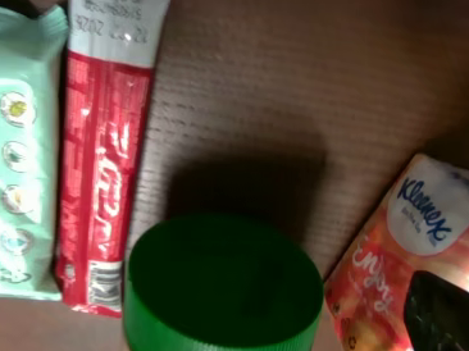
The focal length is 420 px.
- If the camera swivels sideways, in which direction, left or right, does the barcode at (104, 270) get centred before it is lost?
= left
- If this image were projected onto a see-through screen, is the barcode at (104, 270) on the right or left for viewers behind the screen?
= right
